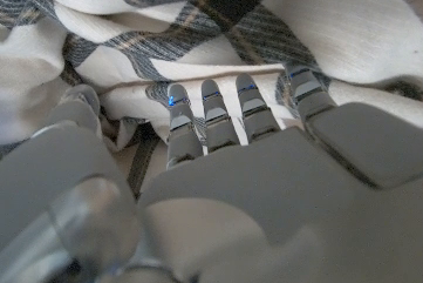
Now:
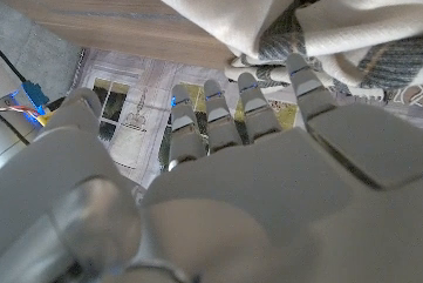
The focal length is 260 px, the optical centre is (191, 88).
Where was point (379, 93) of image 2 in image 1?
hidden
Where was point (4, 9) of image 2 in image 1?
out of view
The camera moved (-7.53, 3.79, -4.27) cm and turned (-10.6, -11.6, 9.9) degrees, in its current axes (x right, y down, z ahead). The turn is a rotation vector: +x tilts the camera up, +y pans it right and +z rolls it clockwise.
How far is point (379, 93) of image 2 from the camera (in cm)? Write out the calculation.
Same point in image 1: hidden, so can't triangulate
Depth by eye: about 51.6 cm
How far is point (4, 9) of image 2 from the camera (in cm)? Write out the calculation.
Same point in image 1: out of view, so can't triangulate
Depth by eye: about 83.3 cm
